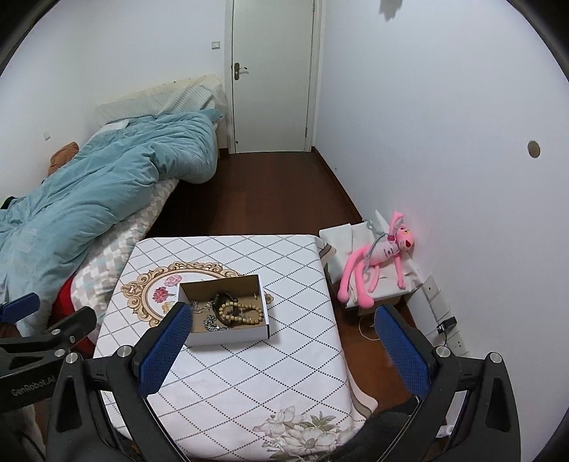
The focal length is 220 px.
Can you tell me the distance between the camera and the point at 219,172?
1.912m

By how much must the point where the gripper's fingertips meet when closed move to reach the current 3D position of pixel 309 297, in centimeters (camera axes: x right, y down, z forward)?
(6.1, 9.3, 36.4)

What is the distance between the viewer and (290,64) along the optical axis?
1.643 m

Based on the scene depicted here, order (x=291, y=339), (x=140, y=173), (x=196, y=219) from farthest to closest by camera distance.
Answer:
(x=196, y=219)
(x=140, y=173)
(x=291, y=339)

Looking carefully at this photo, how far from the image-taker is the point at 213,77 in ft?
5.264

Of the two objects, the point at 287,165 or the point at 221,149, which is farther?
the point at 221,149

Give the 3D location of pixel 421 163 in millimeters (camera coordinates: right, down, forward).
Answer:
(544, -305, 695)

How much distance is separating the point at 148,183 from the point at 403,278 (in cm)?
107.9

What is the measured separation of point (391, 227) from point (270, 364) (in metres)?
0.746

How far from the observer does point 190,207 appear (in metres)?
1.490

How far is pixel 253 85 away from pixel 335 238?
1.813 meters

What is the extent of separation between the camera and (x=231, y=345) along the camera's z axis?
40.0 centimetres

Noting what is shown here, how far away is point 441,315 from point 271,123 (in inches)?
88.09

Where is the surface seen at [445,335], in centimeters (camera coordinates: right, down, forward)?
(59.8, 34.8, 59.0)

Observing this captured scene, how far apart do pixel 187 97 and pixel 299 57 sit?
3.820 ft

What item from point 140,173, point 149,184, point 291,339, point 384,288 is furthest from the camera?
point 384,288

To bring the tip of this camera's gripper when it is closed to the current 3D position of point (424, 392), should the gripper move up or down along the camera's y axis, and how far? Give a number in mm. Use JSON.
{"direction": "down", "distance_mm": 19}

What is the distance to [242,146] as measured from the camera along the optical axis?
7.404 feet

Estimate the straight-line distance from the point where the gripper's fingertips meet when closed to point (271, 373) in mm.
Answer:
315

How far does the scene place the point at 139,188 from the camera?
2.093 ft

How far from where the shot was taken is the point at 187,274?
525 mm

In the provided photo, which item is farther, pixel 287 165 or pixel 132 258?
pixel 287 165

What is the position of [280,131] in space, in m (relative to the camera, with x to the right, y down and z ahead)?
(-0.032, -1.193, 2.173)

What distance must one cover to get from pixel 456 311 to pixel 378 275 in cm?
37.6

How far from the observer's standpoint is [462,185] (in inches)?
20.03

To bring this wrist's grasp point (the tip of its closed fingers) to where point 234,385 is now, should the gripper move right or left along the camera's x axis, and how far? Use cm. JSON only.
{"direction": "left", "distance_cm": 9.2}

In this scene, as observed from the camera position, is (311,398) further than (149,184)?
No
